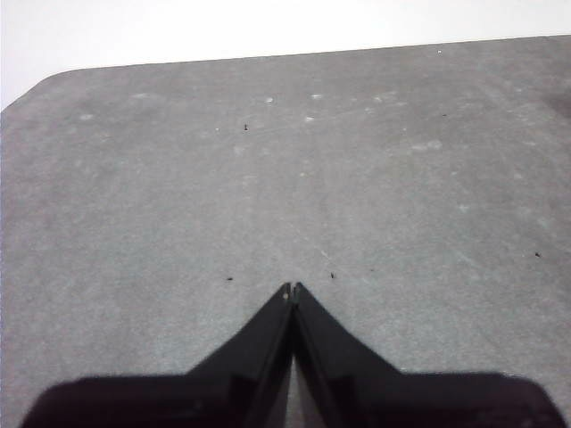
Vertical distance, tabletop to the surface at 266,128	0.0 cm
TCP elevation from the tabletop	10.3 cm
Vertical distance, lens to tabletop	20.6 cm
